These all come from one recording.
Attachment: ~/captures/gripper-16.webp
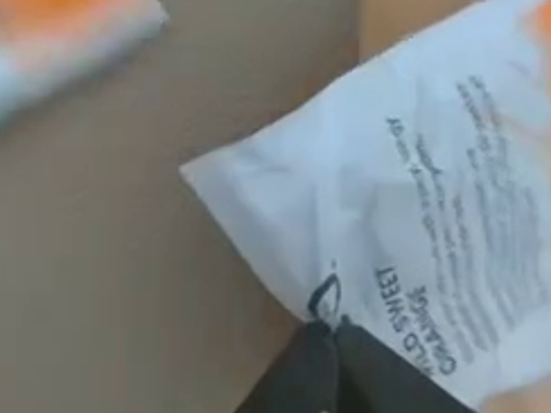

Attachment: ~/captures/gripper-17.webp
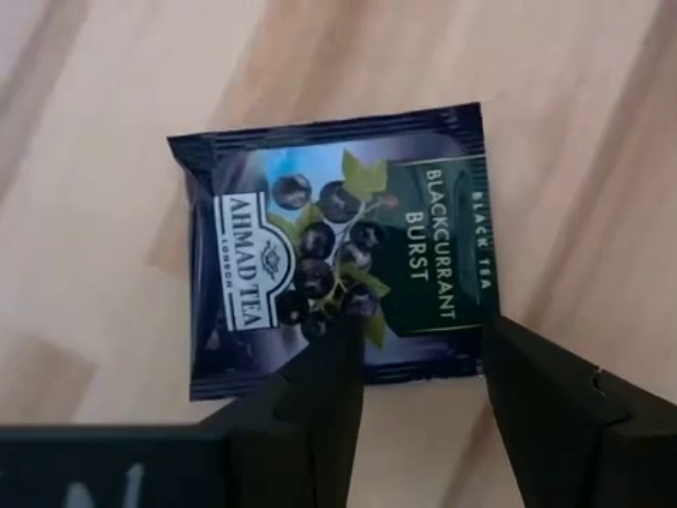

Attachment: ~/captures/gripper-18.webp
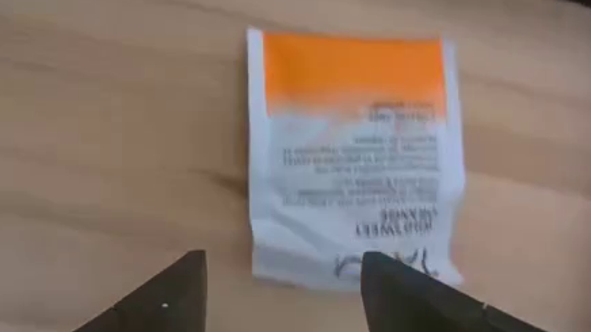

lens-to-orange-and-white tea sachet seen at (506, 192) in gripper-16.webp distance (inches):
4.6
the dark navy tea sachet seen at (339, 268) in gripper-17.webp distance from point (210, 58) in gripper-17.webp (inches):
2.5
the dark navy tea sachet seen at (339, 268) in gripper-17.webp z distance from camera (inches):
4.3
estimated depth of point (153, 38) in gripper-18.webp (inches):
4.9
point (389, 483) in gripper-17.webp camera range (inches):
4.3
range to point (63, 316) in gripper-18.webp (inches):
4.5
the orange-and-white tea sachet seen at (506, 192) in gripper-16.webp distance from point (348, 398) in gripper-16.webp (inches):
2.0
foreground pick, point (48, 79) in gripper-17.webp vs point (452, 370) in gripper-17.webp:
point (452, 370) in gripper-17.webp
